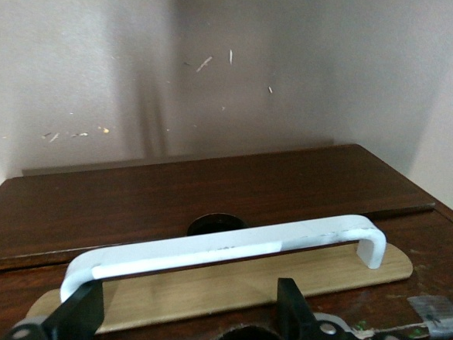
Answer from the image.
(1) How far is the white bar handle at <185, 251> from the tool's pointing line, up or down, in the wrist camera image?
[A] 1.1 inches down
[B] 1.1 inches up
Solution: B
